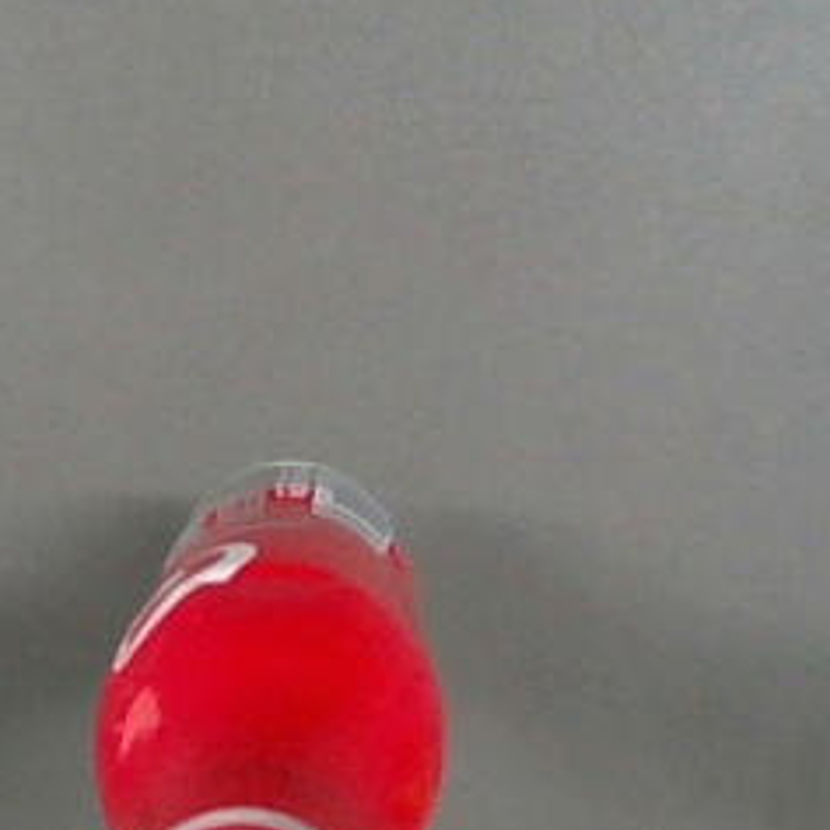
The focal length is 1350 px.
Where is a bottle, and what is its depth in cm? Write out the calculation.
Pixel: (274, 698)
Edges: (103, 808), (425, 820)
Size in the image = sqrt((425 - 103)**2 + (820 - 808)**2) = 322 px
True size ~ 4.5 cm
Distance from the camera = focal length * true size / size in the image = 1350 * 4.5 / 322 = 18.9 cm
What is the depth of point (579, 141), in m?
0.376
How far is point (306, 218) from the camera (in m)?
0.374
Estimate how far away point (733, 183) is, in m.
0.379
